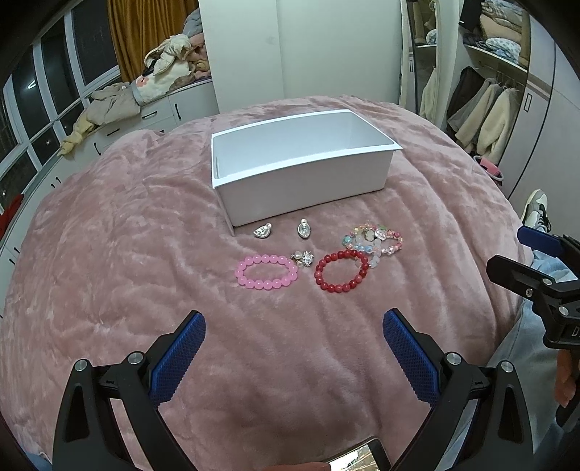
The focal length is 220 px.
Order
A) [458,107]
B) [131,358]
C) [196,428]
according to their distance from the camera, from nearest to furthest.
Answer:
[131,358], [196,428], [458,107]

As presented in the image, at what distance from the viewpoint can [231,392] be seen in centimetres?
20.3

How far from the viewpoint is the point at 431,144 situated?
1.472 ft

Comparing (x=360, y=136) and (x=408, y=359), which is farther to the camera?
(x=360, y=136)

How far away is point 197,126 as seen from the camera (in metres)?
0.600

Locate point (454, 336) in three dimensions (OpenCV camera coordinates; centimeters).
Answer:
(21.6, 11.5, 22.3)

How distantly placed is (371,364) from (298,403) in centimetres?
9.3

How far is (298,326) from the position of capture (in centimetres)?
25.2

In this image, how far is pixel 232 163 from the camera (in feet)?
1.367

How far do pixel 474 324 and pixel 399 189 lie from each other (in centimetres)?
27.0

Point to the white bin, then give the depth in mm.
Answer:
(301, 195), 338 mm

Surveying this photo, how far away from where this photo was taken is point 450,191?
34.5 cm

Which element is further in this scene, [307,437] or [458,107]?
[458,107]

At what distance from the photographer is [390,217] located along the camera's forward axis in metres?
0.338

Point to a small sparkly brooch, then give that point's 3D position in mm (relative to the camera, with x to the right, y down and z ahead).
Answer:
(304, 258), at (17, 12, 309)

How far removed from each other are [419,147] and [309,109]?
0.342 meters

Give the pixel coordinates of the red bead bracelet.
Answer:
[341, 271]

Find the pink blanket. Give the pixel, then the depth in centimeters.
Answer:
(109, 253), 29.7 centimeters

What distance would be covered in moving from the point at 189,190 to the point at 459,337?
1.718 feet

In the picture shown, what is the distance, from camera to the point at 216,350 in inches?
9.13

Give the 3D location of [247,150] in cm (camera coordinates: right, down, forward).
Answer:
(-8.8, -19.8, 40.6)
